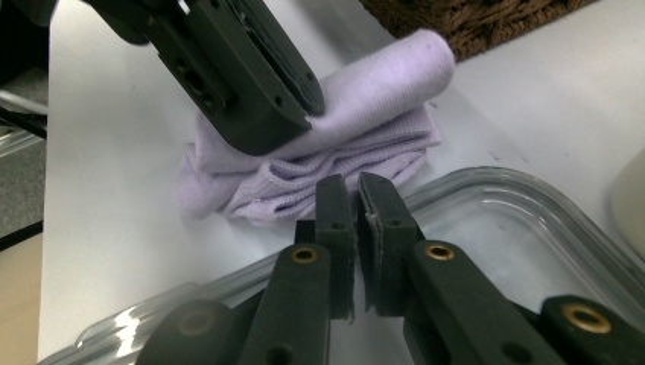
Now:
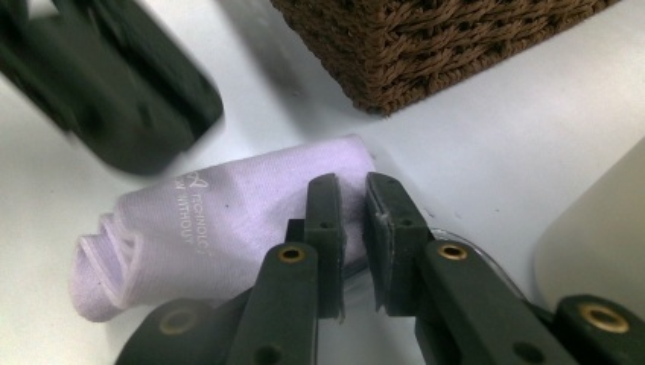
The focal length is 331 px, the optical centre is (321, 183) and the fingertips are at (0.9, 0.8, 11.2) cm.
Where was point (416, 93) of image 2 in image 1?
[477, 44]
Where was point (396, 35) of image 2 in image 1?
out of view
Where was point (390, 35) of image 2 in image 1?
out of view
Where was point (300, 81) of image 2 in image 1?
[355, 37]
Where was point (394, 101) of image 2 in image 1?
[456, 50]
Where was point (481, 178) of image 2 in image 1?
[548, 125]
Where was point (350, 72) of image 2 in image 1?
[413, 21]
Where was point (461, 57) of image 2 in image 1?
[526, 6]
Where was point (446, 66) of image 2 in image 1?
[510, 15]
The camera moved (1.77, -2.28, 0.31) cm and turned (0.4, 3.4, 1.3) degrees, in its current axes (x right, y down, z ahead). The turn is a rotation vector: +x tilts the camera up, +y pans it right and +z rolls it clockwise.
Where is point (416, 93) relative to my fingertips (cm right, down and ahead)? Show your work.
Match in image 1: (477, 44)
Lens distortion: small
Without the rotation = (477, 44) rotated by (-0.4, -3.4, -1.3) degrees = (450, 47)
Disparity in y = 47 − 93 = -46 px
Pixels from centre = 47 − 183 = -136 px
Depth = (focal length × move down − pixels from centre × move ahead) / disparity = (331 × (-2.28) − (-136) × 0.31) / (-46) = (-754.68 − (-42.16)) / (-46) = -712.52 / (-46) = 15.5 cm
Right of the camera = (x − centre x) × depth / focal length = (416 − 321) × 15.5 / 331 = 4.4 cm
Down from the camera = (y − centre y) × depth / focal length = (93 − 183) × 15.5 / 331 = -4.2 cm
Offset = (right, down, depth) − fingertips = (4.4, -4.2, 15.5) − (0.9, 0.8, 11.2) = (3.5, -5.0, 4.3) cm
Between the fingers? no
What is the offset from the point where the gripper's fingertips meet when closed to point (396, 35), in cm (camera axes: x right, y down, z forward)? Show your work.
Match in image 1: out of view, so can't triangulate
Estimated depth ≈ 12.2 cm
Right of the camera = (x − centre x) × depth / focal length = (396 − 321) × 12.2 / 331 = 2.8 cm
Down from the camera = (y − centre y) × depth / focal length = (35 − 183) × 12.2 / 331 = -5.5 cm
Offset = (right, down, depth) − fingertips = (2.8, -5.5, 12.2) − (0.9, 0.8, 11.2) = (1.9, -6.3, 1.0) cm
Between the fingers? no
